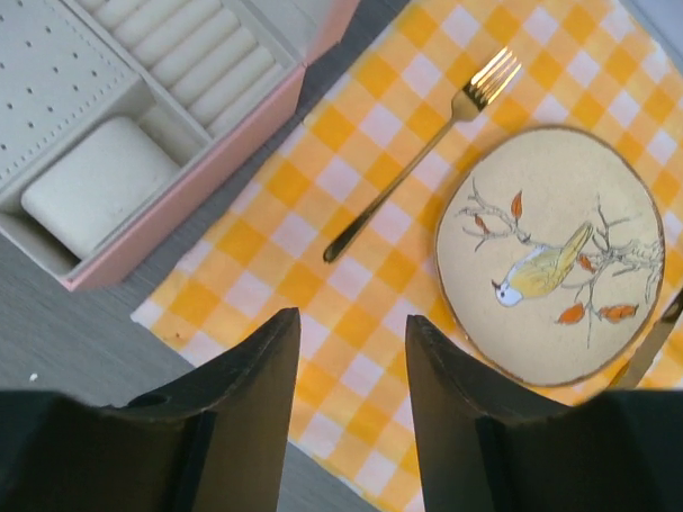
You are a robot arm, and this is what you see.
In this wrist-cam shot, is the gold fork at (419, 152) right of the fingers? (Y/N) Y
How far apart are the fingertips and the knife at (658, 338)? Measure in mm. Around 359 millimeters to the knife at (658, 338).
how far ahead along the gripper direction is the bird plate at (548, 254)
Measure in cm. I'd say 15.3 centimeters.
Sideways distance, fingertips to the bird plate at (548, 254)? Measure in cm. Roughly 15.4 centimeters to the right.
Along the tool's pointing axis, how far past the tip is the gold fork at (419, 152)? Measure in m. About 0.201 meters along the axis.
